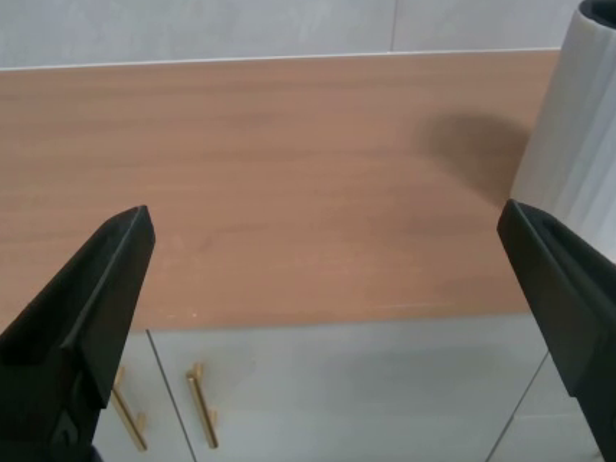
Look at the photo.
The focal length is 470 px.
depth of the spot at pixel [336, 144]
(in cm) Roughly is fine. Maybe 62 centimeters.
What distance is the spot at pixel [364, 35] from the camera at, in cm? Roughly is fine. I'd estimate 86 centimeters.
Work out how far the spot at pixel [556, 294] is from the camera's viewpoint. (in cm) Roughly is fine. Around 10 centimeters.
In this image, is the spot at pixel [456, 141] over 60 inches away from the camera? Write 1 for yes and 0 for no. 0
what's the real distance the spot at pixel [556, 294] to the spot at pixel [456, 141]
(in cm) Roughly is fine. 56 centimeters or so.
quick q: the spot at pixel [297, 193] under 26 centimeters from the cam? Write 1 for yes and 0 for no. 0
